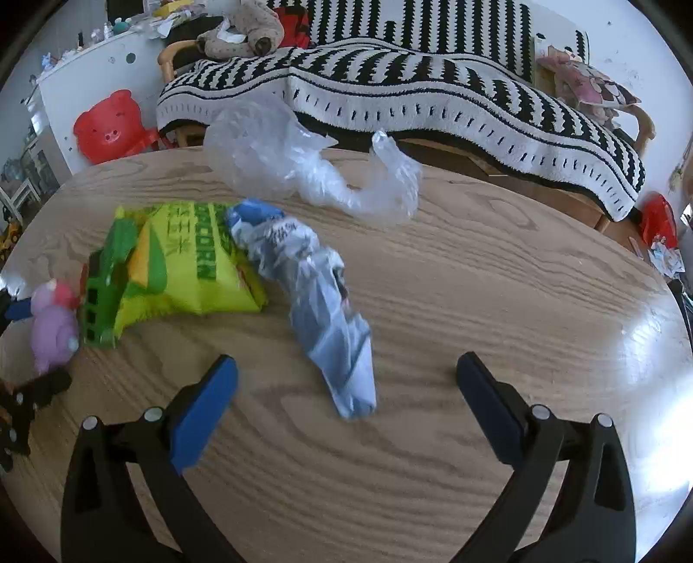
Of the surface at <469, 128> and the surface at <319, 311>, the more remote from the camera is the surface at <469, 128>.
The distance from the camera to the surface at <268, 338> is 0.12 meters.
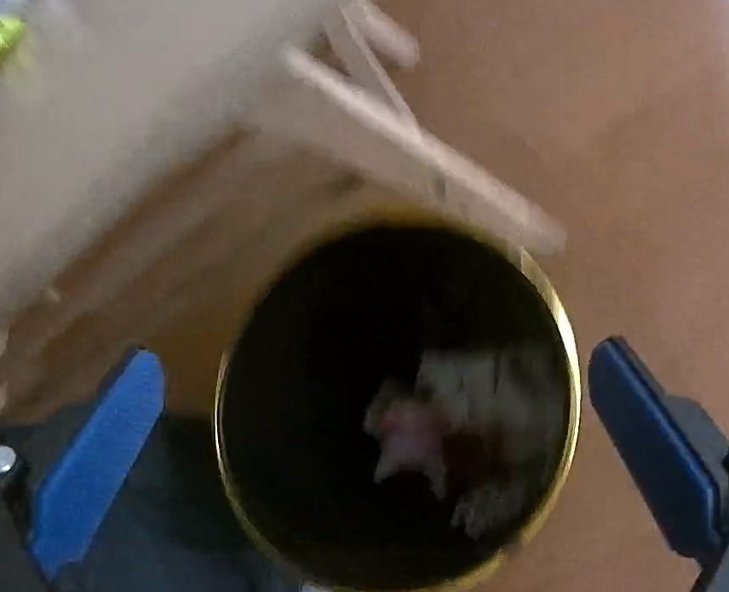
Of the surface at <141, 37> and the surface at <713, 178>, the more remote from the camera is the surface at <713, 178>.
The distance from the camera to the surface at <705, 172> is 0.52 meters.
